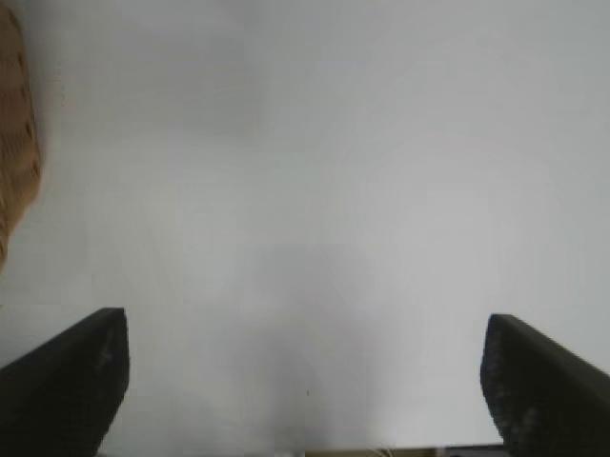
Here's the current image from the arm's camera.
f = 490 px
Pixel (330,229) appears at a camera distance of 12.4 in.
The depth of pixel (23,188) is 11.3 in.
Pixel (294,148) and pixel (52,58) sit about 5.9 in from each other.
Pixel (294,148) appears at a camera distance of 12.0 in.
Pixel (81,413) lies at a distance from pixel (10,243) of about 10.1 in.
